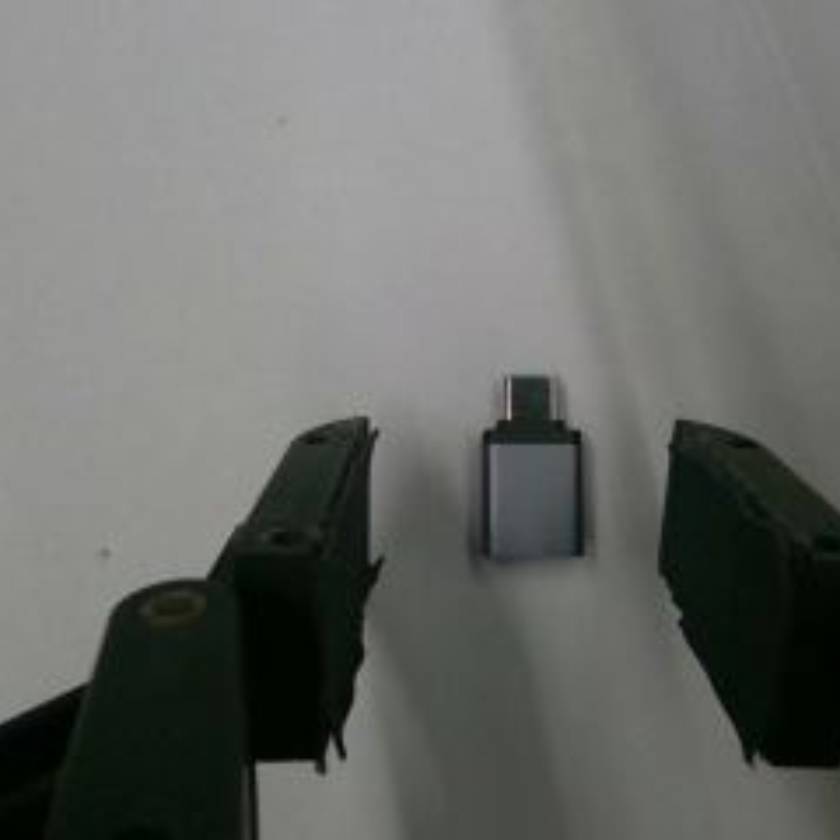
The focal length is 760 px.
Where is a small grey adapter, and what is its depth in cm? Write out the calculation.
Position in the image: (533, 491)
Endpoints: (532, 376), (532, 558)
Size in pixels = 558 - 376 = 182 px
Physical size ≈ 2.7 cm
Depth = focal length × physical size / size in pixels = 760 × 2.7 / 182 = 11.3 cm
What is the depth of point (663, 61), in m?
0.124
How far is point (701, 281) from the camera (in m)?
0.119
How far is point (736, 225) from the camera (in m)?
0.120
